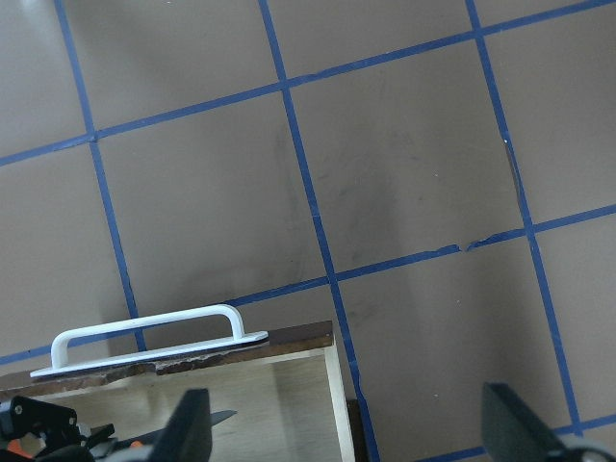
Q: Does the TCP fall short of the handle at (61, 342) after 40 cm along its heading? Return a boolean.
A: false
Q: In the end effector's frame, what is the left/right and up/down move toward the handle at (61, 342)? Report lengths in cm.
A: 23.0 cm left, 5.9 cm down
